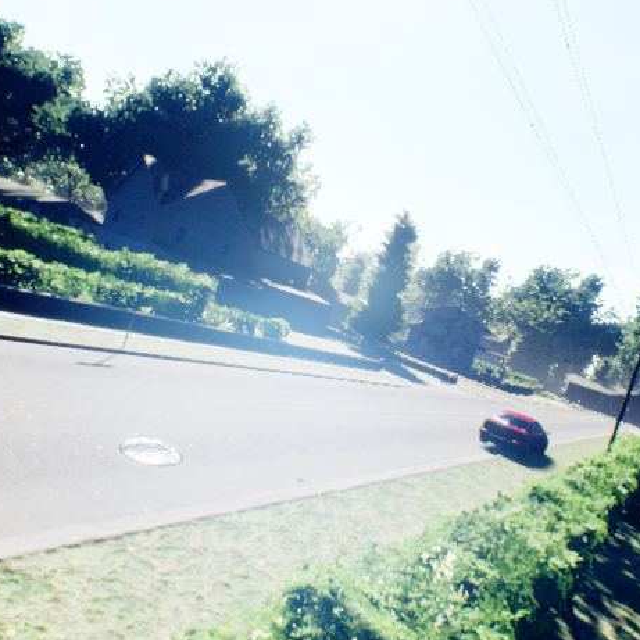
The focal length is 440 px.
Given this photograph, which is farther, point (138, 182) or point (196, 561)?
point (138, 182)

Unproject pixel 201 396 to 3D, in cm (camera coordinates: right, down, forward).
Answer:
(-327, 212, 1260)

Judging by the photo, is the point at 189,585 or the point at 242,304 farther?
the point at 242,304

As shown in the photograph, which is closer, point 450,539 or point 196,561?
point 450,539

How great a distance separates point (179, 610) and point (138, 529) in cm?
142

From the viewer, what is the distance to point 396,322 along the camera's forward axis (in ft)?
161

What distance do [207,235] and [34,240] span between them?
14.2 meters

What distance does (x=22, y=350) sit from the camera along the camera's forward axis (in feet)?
38.0

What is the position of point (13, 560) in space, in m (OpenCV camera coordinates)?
(-3.09, 2.42, 4.67)

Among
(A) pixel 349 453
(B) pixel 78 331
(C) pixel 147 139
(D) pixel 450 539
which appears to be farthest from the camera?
(C) pixel 147 139

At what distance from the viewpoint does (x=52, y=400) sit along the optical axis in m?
9.09

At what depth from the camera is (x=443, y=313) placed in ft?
252

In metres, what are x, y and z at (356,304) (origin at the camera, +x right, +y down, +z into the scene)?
(4.07, -1.74, 48.89)

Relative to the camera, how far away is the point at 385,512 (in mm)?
8610

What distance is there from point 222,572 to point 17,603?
2079 millimetres

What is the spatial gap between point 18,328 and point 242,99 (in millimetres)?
50787

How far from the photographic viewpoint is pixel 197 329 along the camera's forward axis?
20408mm

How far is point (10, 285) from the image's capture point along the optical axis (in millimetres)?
14901

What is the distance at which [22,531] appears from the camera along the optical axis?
208 inches

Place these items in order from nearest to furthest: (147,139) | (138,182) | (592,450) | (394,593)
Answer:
(394,593) → (592,450) → (138,182) → (147,139)

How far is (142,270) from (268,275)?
82.9 feet

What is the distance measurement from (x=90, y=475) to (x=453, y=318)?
74317 mm

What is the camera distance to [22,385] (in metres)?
9.38
